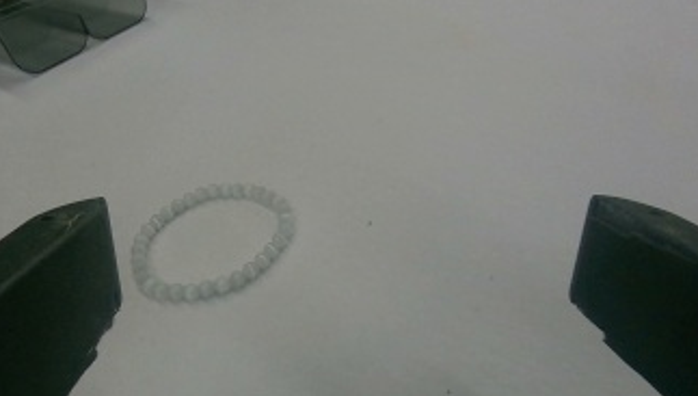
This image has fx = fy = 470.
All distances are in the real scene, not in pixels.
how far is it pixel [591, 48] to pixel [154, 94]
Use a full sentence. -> The distance from pixel [591, 48] to pixel [154, 94] is 252 mm.
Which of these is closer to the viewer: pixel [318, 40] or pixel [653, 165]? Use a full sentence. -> When pixel [318, 40] and pixel [653, 165] are compared by distance to the camera, the closer is pixel [653, 165].
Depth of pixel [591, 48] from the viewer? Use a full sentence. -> The camera depth at pixel [591, 48] is 262 mm.
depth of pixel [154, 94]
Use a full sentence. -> Pixel [154, 94] sits 288 mm from the camera.
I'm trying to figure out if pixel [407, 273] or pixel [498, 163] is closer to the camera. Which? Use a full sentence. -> Between pixel [407, 273] and pixel [498, 163], the lens is nearest to pixel [407, 273].
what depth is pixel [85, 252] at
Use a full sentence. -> From the lens, pixel [85, 252] is about 73 mm away.
